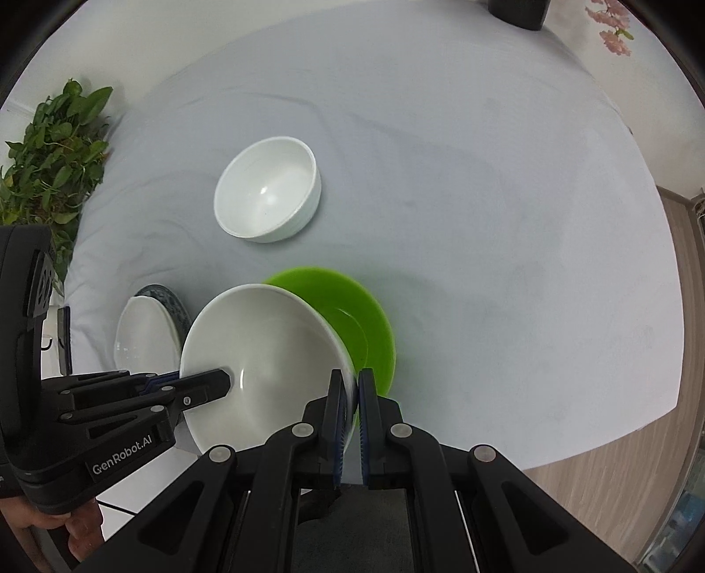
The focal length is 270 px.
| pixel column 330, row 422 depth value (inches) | 3.3 |
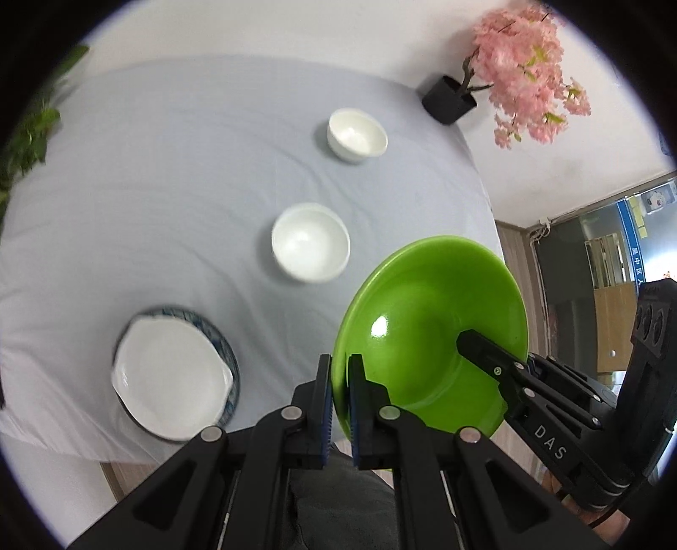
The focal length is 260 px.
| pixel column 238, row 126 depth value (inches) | 14.8 |
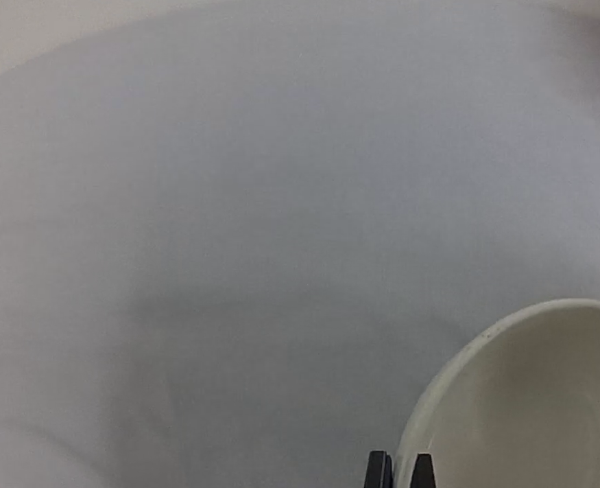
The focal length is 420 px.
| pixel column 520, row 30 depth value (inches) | 10.7 |
